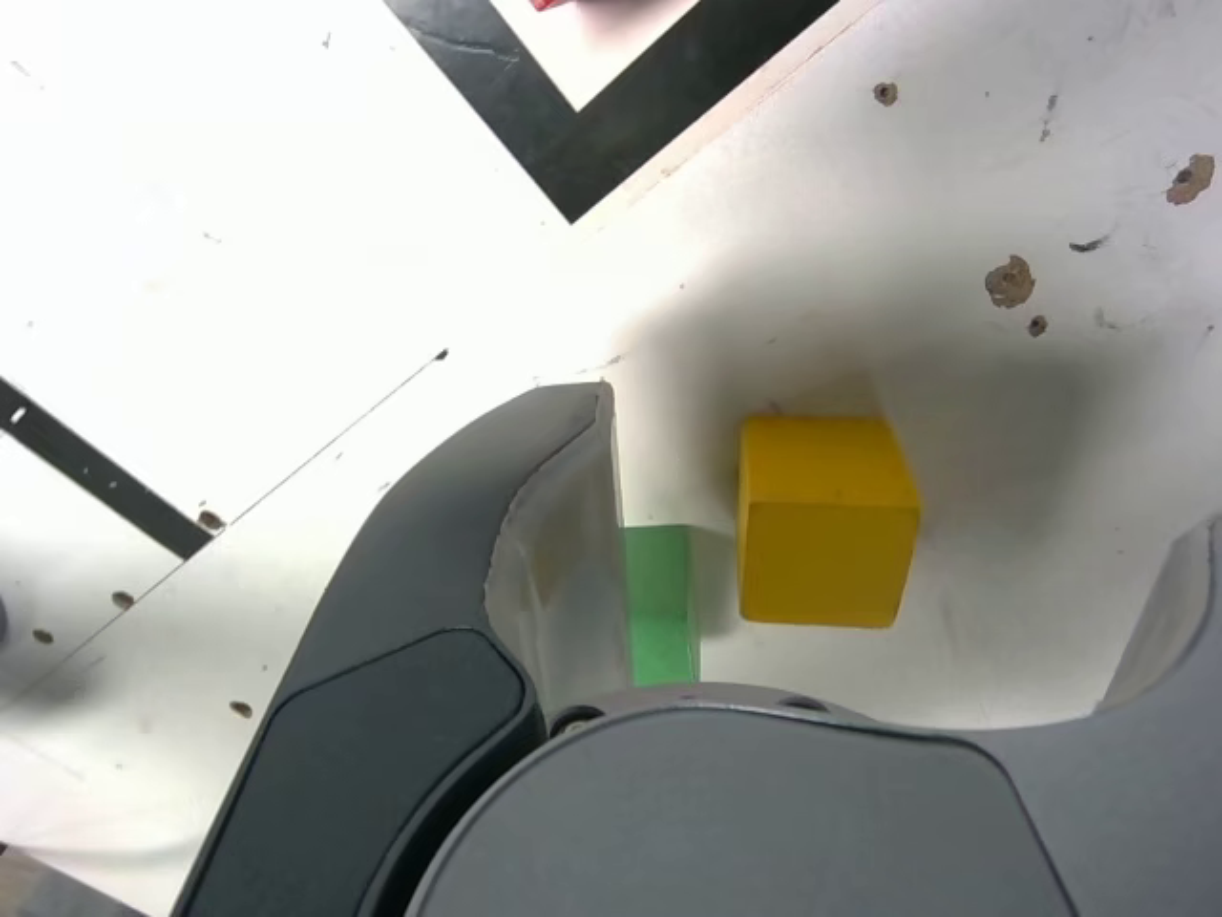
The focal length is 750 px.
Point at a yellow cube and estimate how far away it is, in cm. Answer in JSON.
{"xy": [829, 501], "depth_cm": 17.2}
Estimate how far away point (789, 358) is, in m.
0.20
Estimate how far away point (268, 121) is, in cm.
17.7
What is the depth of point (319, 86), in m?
0.17
